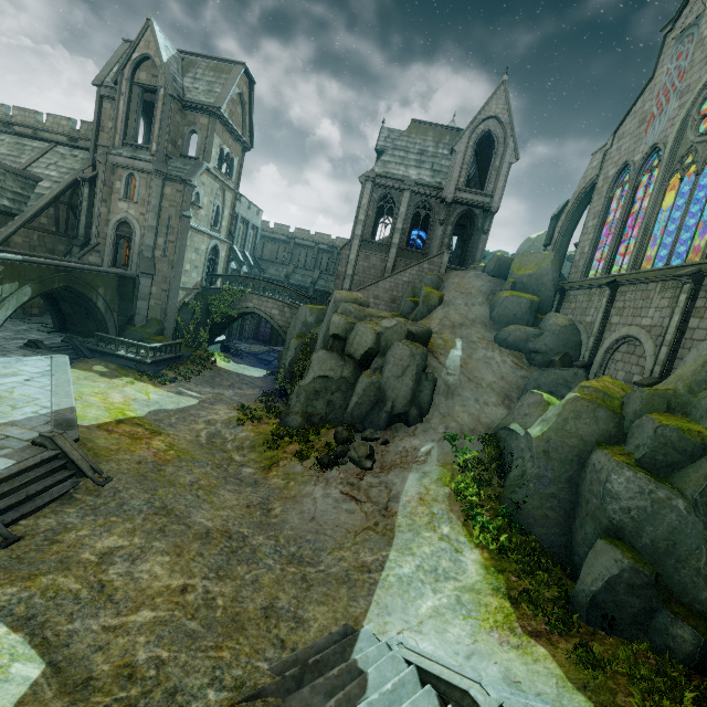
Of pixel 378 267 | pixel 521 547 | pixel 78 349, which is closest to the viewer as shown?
pixel 521 547

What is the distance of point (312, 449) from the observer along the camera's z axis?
16.1 m

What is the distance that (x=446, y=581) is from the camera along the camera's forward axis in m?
10.0

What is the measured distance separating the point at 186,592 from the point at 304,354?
58.1 ft

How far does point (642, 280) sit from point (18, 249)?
37.8 m

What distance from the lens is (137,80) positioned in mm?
25031

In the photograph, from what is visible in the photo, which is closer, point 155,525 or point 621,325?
point 155,525

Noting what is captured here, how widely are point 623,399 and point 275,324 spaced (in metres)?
23.9

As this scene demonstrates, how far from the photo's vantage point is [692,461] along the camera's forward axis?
29.3ft

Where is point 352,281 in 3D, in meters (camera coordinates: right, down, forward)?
(-0.05, -6.46, 31.56)

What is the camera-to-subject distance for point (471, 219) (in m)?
32.8

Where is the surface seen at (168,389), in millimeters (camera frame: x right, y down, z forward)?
(-11328, 2198, 21641)

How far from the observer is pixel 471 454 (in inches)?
570

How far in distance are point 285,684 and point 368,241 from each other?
29.5 m

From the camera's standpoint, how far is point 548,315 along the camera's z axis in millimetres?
21531

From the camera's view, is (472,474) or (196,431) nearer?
(472,474)

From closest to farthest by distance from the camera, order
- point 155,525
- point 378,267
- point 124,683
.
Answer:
point 124,683 → point 155,525 → point 378,267

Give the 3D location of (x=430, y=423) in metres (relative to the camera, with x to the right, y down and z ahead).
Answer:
(3.49, 3.19, 16.08)

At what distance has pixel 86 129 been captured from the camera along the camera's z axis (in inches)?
1137

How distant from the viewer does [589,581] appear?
8844mm

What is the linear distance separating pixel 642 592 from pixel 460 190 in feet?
92.6

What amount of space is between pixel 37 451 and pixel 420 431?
13544mm

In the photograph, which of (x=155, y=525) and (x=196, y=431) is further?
(x=196, y=431)
